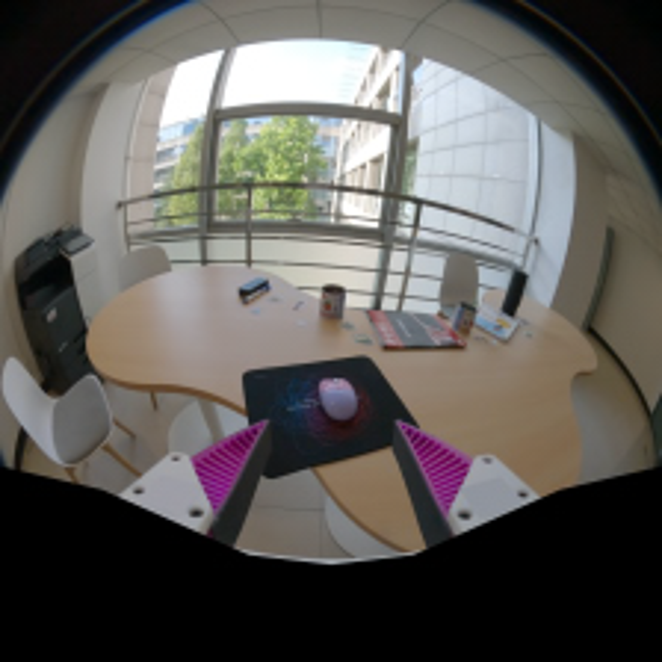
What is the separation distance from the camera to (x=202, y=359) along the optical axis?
550 millimetres

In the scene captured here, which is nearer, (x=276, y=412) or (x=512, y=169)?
(x=276, y=412)

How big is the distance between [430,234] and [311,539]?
7.405ft

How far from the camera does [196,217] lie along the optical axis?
71.31 inches

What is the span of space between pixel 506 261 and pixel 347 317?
2.295 metres

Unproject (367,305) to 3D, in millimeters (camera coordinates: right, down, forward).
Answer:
(331, -220, 2322)

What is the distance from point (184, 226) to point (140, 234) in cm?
54.3

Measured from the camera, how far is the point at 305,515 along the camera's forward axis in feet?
2.861

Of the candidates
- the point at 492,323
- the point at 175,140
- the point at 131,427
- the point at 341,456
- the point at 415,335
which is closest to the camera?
the point at 341,456

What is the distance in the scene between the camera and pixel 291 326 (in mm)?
714

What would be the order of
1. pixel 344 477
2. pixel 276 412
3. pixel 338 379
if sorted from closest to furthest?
pixel 344 477 → pixel 276 412 → pixel 338 379

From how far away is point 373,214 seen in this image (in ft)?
6.214

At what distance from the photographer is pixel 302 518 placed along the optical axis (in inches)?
33.82

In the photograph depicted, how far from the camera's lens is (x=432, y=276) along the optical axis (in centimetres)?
210.4

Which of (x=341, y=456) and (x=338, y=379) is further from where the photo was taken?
(x=338, y=379)

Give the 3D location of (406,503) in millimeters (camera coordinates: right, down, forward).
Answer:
(112, 260, 310)

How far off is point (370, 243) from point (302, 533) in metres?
1.991

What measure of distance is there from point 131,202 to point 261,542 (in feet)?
8.758

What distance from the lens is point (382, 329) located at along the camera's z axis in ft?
2.415

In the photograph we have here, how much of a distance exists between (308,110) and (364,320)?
172.2 cm

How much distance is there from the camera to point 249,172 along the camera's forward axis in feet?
5.470

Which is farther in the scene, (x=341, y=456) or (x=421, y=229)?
(x=421, y=229)

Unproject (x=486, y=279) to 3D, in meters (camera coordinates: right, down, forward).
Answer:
(1.563, -0.514, 2.242)
